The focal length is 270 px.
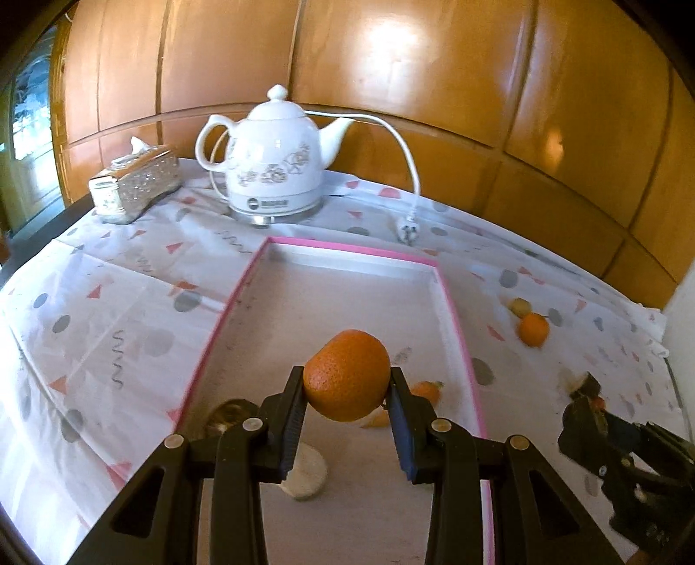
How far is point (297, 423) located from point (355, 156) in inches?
18.05

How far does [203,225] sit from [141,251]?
9.8 centimetres

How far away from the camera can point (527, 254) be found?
423 mm

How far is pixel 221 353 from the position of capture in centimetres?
17.9

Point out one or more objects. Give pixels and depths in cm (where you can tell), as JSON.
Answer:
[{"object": "kettle", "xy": [274, 161], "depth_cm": 29.5}, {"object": "tray", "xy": [405, 304], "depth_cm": 26.2}, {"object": "orange", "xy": [346, 381], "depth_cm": 9.6}, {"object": "cloth", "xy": [108, 313]}]

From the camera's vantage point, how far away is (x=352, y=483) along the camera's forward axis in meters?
0.14

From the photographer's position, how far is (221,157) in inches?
18.18

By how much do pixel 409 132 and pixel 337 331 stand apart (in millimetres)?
370

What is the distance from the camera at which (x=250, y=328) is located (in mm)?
213

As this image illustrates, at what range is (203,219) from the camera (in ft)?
1.10

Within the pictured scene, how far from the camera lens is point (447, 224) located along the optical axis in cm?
42.7

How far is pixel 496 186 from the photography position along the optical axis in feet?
1.29

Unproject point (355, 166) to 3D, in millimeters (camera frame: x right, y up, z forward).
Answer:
(19, 248, 441)

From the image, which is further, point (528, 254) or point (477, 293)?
point (528, 254)

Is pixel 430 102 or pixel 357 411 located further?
pixel 430 102

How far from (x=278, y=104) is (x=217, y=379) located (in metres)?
0.34

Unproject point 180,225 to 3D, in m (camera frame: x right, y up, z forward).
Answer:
(-0.244, 0.115, 0.329)

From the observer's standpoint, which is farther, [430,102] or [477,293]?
[430,102]
